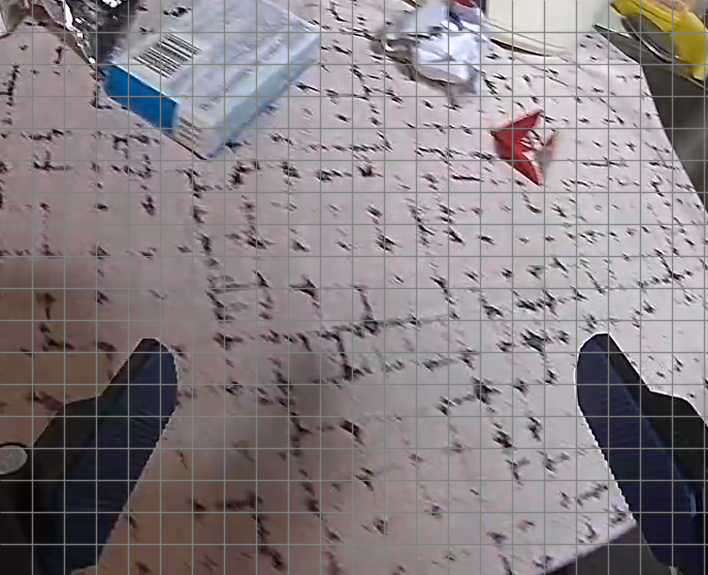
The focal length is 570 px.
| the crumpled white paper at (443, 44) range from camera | 0.317 m |
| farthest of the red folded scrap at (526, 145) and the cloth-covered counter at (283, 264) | The red folded scrap |
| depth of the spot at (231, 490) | 0.186 m |
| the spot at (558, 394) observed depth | 0.264 m |
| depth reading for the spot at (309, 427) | 0.209 m |
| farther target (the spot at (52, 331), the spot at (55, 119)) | The spot at (55, 119) |
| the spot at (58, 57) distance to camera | 0.243 m |
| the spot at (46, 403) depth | 0.173 m |
